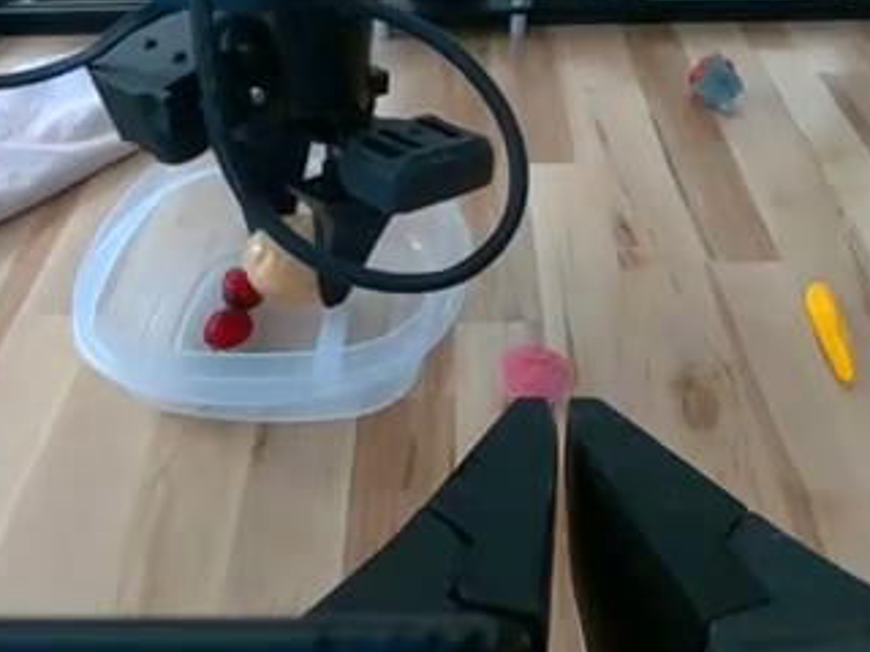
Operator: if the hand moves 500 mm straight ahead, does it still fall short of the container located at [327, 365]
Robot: No
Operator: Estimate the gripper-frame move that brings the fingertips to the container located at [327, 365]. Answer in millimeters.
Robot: Go 84 mm to the left, 108 mm down and 257 mm forward.
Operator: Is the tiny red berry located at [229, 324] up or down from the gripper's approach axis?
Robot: The gripper should go down.
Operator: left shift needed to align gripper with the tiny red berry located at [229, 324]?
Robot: Yes
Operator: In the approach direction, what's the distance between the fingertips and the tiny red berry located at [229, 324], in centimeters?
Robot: Something like 29.8 cm.
